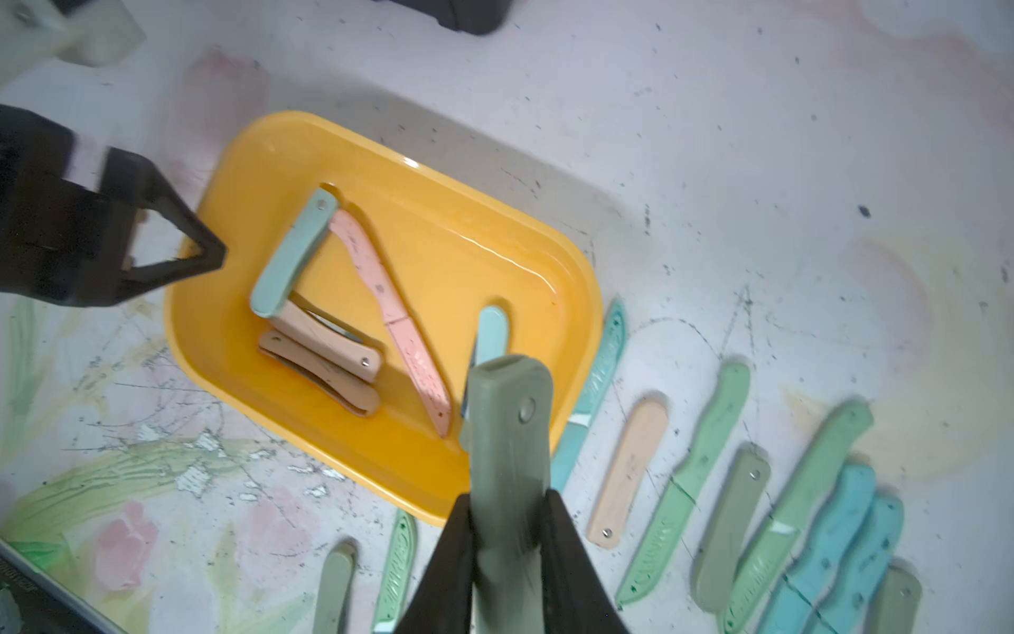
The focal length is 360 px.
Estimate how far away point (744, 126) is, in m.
0.245
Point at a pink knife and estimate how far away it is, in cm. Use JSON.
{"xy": [388, 308], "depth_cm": 25.5}
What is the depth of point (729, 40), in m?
0.247
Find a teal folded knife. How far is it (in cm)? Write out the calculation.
Position in the image: (292, 255)
Endpoints: (257, 314), (330, 194)
Apparent span = sqrt((330 - 257)^2 + (314 - 194)^2) = 140 px
True span: about 9.6 cm
Distance from the camera = focal length * true span / apparent span = 360 * 9.6 / 140 = 24.7 cm
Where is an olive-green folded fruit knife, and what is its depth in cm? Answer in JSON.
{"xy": [509, 418], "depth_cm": 8.0}
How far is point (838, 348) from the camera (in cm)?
23.5
